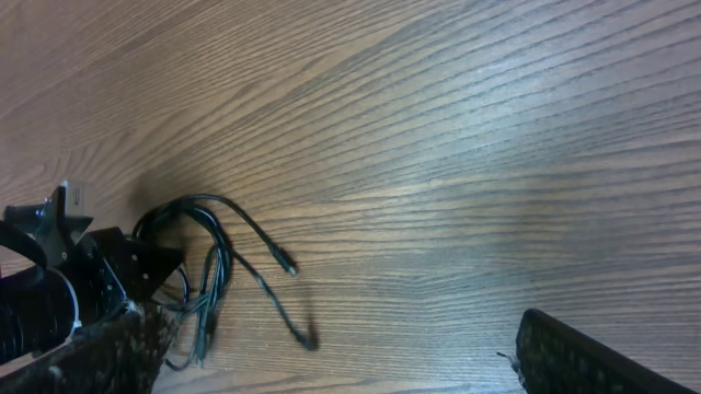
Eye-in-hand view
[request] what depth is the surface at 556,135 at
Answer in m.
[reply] 0.233
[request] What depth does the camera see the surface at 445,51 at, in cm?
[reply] 25.5
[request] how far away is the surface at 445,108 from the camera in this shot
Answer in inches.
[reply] 10.2
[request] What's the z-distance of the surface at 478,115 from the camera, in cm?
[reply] 25.1
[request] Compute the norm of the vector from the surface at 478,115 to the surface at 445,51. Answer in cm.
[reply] 5.2
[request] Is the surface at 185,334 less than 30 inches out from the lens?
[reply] Yes.
